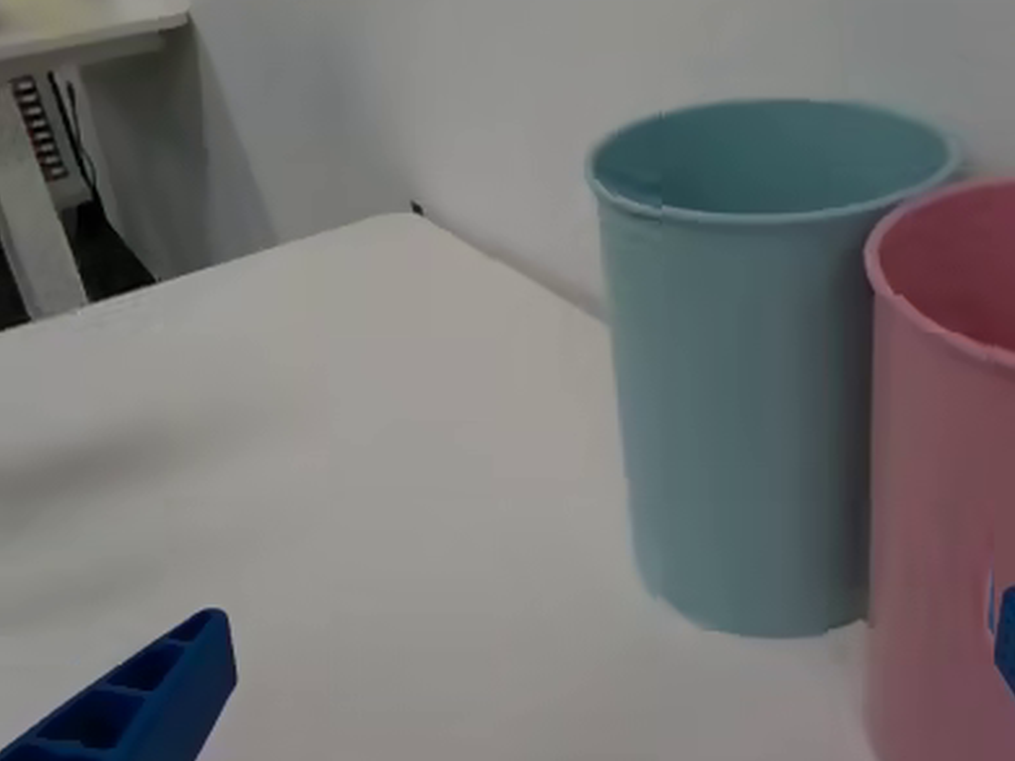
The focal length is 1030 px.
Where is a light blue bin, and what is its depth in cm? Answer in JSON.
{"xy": [738, 299], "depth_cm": 40.3}
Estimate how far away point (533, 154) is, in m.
0.82
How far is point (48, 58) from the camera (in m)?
1.54
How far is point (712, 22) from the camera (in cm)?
59.0
